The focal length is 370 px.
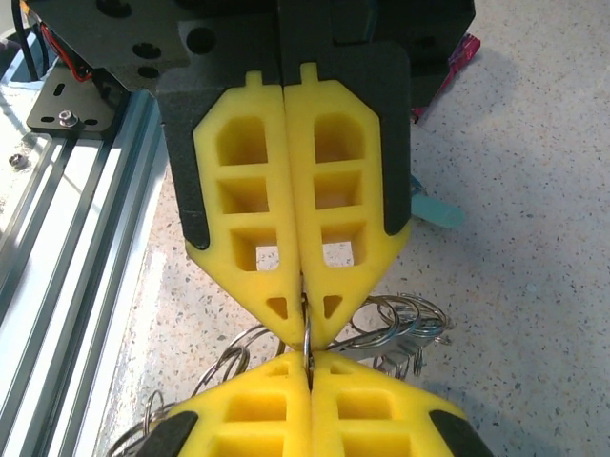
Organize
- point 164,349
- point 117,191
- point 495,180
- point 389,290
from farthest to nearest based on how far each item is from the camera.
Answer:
1. point 495,180
2. point 117,191
3. point 389,290
4. point 164,349

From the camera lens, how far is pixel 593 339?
254 mm

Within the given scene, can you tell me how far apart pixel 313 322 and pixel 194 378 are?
0.170 meters

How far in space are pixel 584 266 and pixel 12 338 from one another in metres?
0.402

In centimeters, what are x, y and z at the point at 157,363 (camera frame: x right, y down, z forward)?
(-9.2, 8.1, 23.0)

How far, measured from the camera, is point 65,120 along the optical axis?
0.299m

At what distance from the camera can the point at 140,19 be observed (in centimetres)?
8.0

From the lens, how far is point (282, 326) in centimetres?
8.8

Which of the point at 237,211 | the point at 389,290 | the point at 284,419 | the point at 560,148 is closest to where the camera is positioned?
the point at 284,419

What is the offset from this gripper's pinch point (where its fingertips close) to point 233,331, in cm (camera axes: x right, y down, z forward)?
(-4.8, 3.0, 14.9)

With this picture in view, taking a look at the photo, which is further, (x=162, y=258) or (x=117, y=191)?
(x=117, y=191)

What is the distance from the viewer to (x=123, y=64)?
9.5cm

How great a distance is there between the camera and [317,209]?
8.7 centimetres

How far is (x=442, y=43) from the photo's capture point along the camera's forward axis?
10.4cm

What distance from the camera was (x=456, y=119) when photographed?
0.347 m

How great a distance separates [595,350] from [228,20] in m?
0.302

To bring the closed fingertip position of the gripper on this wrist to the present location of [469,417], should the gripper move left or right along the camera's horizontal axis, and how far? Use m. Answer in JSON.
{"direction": "right", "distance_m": 0.098}

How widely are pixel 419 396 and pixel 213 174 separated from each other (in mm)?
60

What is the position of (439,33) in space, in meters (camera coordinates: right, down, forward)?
(0.036, -0.054, 0.100)

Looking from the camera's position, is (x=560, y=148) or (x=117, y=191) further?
(x=560, y=148)

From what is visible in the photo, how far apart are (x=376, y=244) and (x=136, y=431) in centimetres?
20.0

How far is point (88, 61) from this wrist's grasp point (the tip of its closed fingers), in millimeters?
96

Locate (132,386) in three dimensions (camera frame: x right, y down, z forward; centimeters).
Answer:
(-10.5, 9.3, 22.3)

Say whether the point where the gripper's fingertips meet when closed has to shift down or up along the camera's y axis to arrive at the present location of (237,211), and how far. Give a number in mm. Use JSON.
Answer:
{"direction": "up", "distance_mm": 39}

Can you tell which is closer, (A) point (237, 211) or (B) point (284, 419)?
(B) point (284, 419)

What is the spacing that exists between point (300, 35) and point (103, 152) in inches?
11.28

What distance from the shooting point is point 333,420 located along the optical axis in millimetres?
61
